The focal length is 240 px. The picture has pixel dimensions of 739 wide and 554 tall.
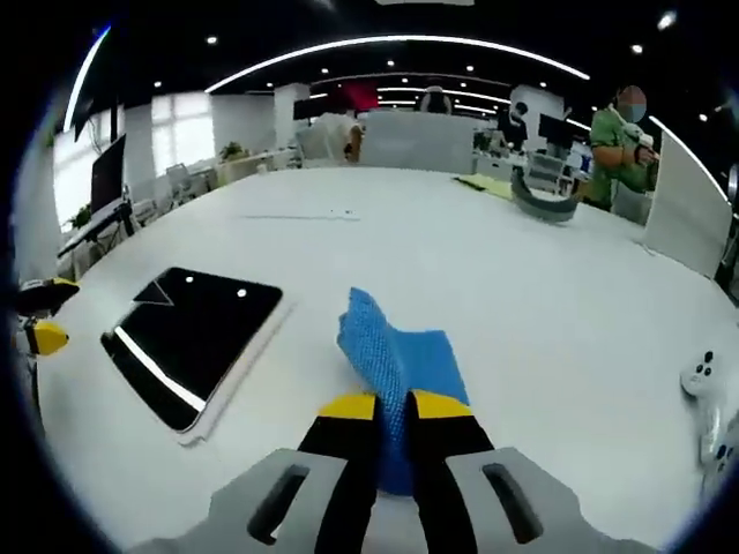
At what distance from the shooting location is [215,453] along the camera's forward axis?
9.0 centimetres

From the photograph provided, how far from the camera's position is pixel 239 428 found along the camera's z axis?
0.352ft

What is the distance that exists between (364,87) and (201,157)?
3.530 m

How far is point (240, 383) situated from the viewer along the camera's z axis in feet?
0.439

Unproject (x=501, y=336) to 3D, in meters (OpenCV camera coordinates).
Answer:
(0.094, 0.042, 0.175)

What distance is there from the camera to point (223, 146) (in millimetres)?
3682

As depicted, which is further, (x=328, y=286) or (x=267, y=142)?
(x=267, y=142)

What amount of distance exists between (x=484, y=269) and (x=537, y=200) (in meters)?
0.312

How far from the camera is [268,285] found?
0.219m

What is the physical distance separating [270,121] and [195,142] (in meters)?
2.179

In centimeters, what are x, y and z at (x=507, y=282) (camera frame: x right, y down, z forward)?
(13.3, -0.2, 23.7)

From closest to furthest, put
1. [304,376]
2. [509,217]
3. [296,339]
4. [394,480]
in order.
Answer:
1. [394,480]
2. [304,376]
3. [296,339]
4. [509,217]

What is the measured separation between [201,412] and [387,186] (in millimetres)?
590

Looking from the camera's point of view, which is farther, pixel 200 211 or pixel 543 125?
pixel 543 125

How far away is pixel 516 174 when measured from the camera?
461 millimetres

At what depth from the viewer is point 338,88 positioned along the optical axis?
2216mm

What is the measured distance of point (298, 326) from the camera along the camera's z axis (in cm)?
18.3

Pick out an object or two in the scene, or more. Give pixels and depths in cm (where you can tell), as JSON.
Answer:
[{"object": "blue cleaning cloth", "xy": [397, 358], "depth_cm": 10.8}, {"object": "mirror", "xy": [191, 335]}]
